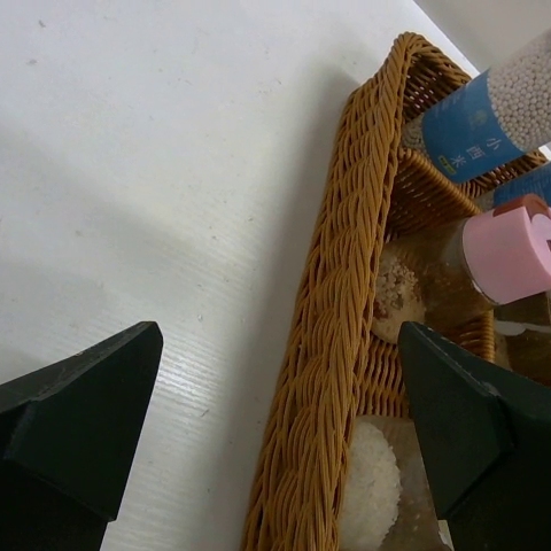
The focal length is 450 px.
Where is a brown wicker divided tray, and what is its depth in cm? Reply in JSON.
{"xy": [386, 192], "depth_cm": 24.1}
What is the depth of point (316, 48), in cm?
34.6
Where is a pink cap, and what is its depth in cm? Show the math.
Pixel: (519, 257)
Endpoints: (498, 207), (535, 293)
Apparent span = sqrt((535 - 498)^2 + (293 - 207)^2) = 94 px
Actual span: about 4.4 cm
Depth = focal length * actual span / apparent span = 450 * 4.4 / 94 = 21.1 cm
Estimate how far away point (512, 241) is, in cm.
20.4
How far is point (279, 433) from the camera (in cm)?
21.2
